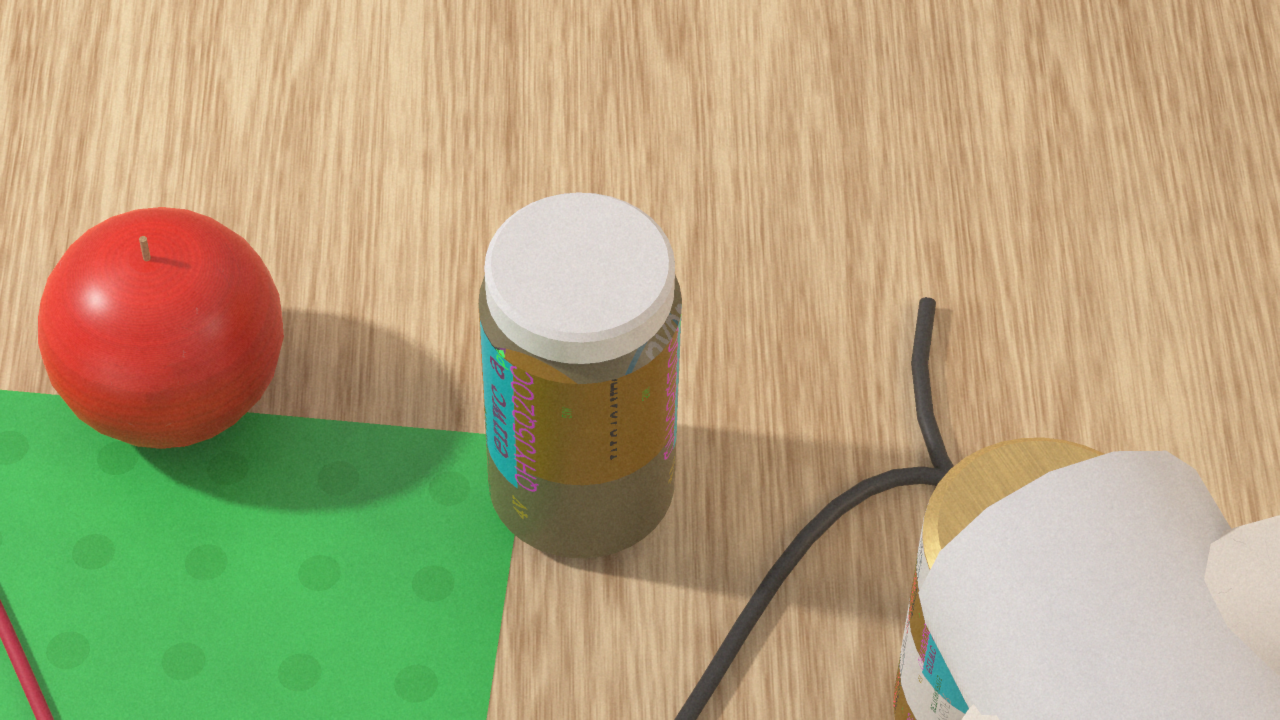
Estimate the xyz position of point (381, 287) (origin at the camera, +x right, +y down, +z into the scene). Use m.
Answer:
(-0.094, -0.026, 1.014)

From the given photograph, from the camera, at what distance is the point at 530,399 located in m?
0.87

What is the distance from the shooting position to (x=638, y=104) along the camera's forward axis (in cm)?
106.8

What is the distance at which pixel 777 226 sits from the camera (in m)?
1.03

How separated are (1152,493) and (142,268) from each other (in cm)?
43.6

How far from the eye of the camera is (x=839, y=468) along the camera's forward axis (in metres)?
0.97

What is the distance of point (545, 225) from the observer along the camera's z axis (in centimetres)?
87.0

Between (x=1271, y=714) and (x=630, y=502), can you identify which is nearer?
(x=1271, y=714)

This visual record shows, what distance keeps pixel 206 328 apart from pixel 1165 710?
1.470ft

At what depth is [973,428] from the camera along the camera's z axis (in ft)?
3.22

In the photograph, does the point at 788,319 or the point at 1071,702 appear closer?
the point at 1071,702

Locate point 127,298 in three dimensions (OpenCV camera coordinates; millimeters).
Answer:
(-168, -20, 916)

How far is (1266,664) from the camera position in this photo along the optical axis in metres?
0.56

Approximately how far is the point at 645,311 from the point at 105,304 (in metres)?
0.19

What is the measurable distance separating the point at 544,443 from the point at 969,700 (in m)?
0.31

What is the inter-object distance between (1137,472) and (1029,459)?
0.828 ft

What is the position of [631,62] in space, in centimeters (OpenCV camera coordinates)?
(-0.3, -11.5, 108.1)

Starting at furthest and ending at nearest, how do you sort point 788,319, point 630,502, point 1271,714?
point 788,319, point 630,502, point 1271,714

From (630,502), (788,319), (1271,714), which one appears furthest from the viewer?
(788,319)

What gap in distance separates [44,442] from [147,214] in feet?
0.30

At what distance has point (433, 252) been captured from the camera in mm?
1024

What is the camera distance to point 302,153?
1051mm

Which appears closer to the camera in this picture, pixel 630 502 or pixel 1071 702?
pixel 1071 702
